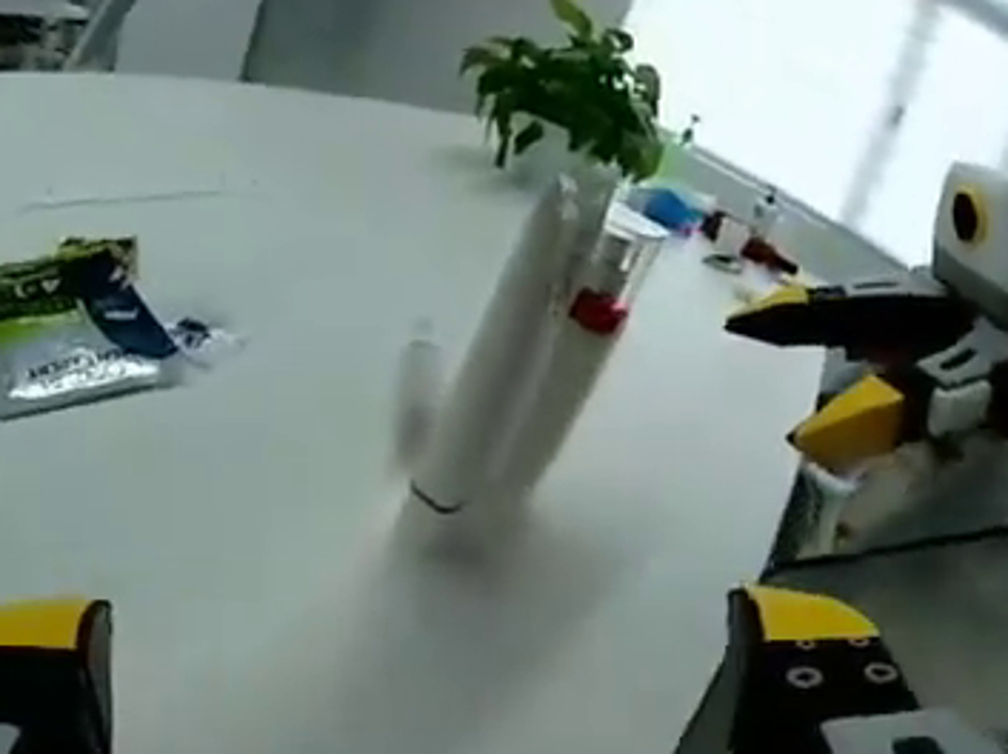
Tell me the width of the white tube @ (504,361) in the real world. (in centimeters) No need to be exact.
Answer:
3
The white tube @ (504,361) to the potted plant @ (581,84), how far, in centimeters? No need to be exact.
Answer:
86
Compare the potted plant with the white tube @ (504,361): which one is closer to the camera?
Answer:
white tube
